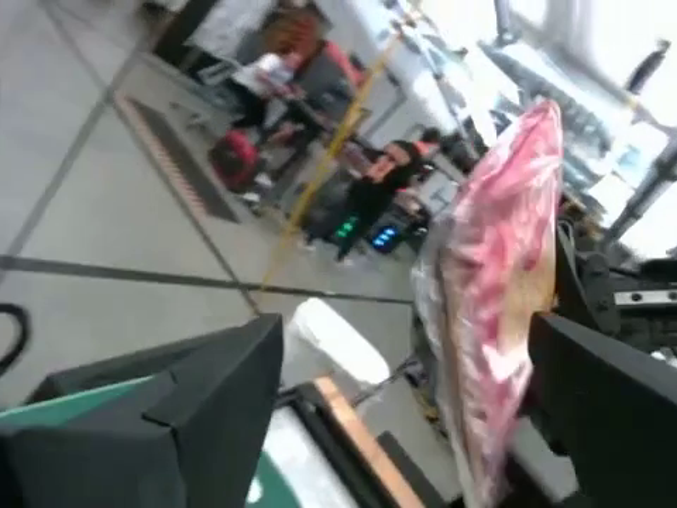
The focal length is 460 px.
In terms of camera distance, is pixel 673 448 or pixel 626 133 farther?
pixel 626 133

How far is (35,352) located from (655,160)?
3.291 meters

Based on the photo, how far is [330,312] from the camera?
6.059ft

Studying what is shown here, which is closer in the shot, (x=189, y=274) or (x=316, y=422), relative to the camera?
(x=316, y=422)

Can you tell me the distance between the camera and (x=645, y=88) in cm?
338.2

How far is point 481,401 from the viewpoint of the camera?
16.8 cm

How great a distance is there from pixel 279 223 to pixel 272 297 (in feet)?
4.463

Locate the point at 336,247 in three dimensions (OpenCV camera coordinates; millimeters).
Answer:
(-17, -67, 4930)

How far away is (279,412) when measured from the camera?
667 millimetres

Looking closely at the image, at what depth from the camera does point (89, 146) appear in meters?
2.762

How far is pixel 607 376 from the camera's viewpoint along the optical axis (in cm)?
7.4

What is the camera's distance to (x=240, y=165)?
3.969 meters

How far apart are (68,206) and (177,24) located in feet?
11.936

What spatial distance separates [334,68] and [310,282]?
2117 mm

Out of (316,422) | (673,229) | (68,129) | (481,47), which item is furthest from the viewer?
(481,47)

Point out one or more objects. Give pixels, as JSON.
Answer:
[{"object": "bag", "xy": [497, 295]}]

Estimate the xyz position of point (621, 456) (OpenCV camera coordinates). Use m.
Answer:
(0.046, 0.033, 0.071)

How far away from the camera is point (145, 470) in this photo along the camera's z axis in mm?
54
